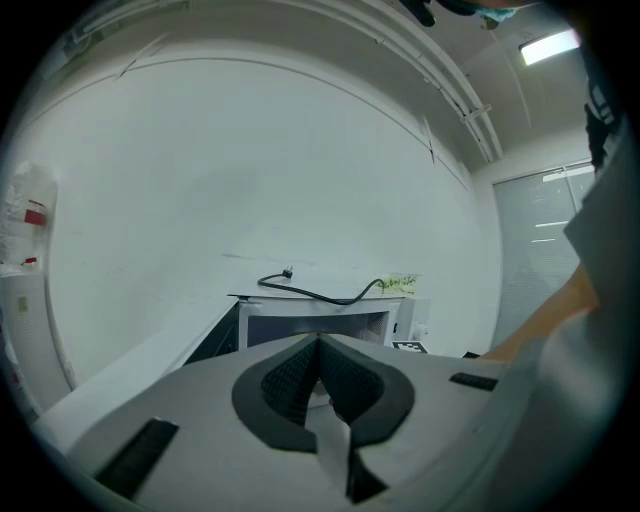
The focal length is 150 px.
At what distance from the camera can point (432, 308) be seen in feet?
3.08

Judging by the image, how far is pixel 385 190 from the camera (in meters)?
0.79

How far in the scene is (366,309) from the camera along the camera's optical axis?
29.1cm

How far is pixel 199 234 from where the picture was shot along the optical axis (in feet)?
1.47

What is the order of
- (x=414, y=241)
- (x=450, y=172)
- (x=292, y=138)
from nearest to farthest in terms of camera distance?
(x=292, y=138) < (x=414, y=241) < (x=450, y=172)

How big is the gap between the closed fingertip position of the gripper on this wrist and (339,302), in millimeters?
143

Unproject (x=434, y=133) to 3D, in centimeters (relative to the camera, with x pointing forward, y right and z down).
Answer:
(126.3, 137.2, -149.5)

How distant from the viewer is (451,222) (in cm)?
113.2

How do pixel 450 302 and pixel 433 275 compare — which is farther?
pixel 450 302

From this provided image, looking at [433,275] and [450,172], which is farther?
[450,172]

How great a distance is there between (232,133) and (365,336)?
0.92 metres

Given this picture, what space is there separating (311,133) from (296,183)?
12.39 inches

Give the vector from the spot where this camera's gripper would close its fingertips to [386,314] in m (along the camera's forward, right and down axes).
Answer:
(0.221, 0.147, 0.086)

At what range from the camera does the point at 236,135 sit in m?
0.50

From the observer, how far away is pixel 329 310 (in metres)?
0.26

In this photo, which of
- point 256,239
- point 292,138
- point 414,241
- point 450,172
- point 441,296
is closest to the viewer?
point 256,239

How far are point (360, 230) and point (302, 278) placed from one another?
35.6 cm

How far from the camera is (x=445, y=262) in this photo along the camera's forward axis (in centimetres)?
103.5

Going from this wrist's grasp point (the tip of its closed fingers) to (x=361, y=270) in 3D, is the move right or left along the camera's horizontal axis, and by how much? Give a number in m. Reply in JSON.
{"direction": "right", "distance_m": 0.179}

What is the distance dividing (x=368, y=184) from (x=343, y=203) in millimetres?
214

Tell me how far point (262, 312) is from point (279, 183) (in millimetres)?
526

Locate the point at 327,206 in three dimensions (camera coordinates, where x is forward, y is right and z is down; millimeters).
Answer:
(642, 26, -219)

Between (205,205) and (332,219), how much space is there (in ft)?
1.68

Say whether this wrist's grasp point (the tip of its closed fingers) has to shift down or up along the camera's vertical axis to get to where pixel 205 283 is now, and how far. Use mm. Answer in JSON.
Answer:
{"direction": "down", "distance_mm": 43}

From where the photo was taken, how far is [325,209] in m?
0.64

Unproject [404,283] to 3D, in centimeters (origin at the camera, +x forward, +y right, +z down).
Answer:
(66.4, 39.8, 13.1)
